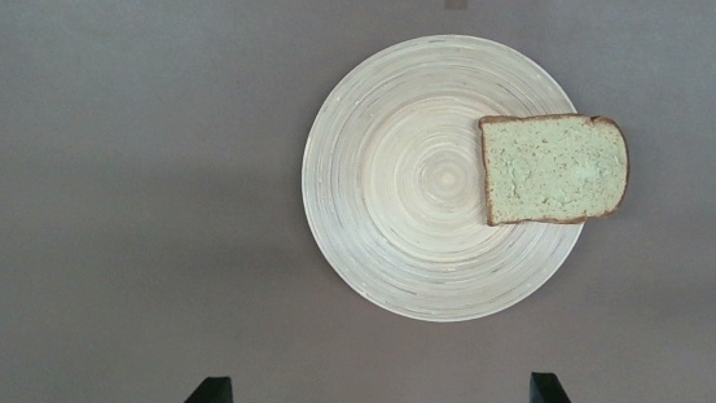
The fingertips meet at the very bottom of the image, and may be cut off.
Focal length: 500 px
Measured against the claw, the slice near x=557, y=169 lies right.
In the gripper's camera frame, the direction toward the plate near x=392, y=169 is up.
The remaining forward travel before the fingers are even with the slice near x=557, y=169 is 35 cm.
